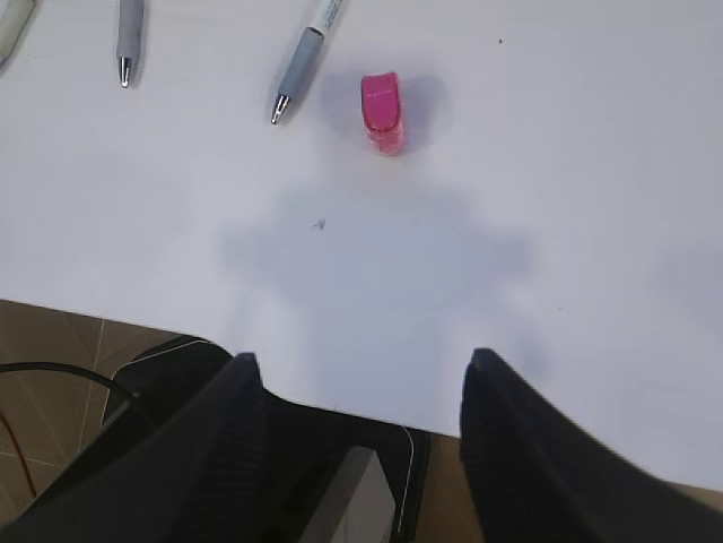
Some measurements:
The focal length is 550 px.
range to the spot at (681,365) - 10.8 inches.
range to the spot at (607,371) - 11.0 inches.
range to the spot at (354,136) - 12.2 inches.
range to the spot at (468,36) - 12.0 inches.
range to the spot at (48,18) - 13.4 inches.
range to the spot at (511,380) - 4.0 inches.
